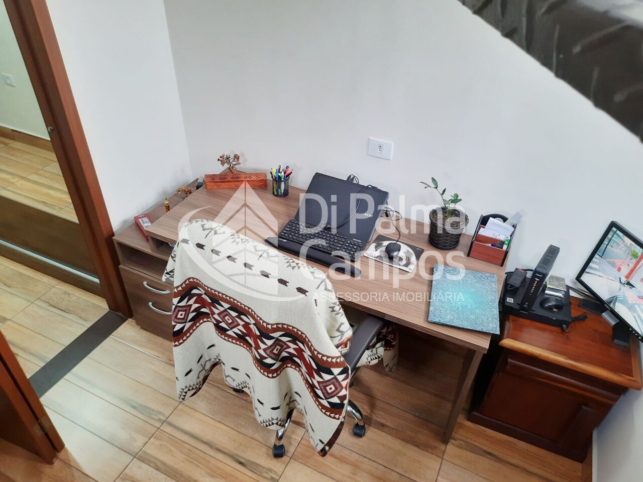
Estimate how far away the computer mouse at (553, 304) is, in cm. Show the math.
Opposite edges: (540, 302), (563, 305)
True size: about 10.3 cm
Size in the image = sqrt((563 - 540)^2 + (305 - 302)^2) = 23 px
Focal length: about 450 px
Distance = focal length * true size / size in the image = 450 * 10.3 / 23 = 201.5 cm
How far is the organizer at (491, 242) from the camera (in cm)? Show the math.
Opposite edges: (518, 211), (498, 265)
True size: about 24.8 cm
Size in the image = sqrt((518 - 498)^2 + (265 - 211)^2) = 58 px
Distance = focal length * true size / size in the image = 450 * 24.8 / 58 = 192.4 cm
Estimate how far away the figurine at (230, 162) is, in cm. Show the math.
Opposite edges: (217, 161), (240, 161)
True size: about 12.1 cm
Size in the image = 240 - 217 = 23 px
Distance = focal length * true size / size in the image = 450 * 12.1 / 23 = 236.7 cm
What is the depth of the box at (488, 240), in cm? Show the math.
Opposite edges: (500, 214), (485, 261)
True size: about 21.4 cm
Size in the image = sqrt((500 - 485)^2 + (261 - 214)^2) = 49 px
Distance = focal length * true size / size in the image = 450 * 21.4 / 49 = 196.5 cm
